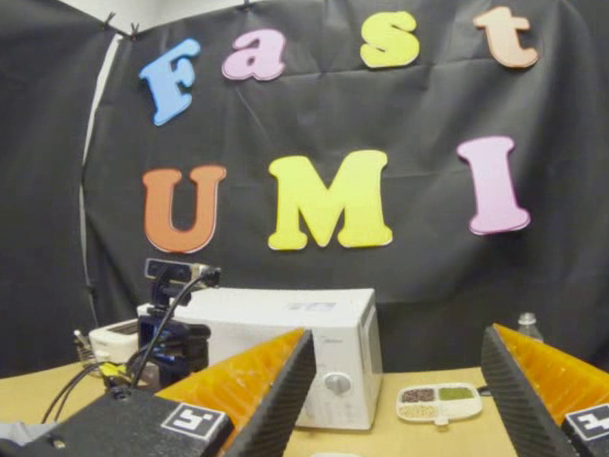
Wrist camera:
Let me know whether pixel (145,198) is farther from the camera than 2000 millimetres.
no
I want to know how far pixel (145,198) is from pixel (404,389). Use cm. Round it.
approx. 95 centimetres
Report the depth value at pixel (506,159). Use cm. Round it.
approx. 80 centimetres
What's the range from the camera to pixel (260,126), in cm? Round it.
approx. 104 centimetres
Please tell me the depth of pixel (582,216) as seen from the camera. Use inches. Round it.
approx. 28 inches
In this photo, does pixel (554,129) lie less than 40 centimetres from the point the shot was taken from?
no
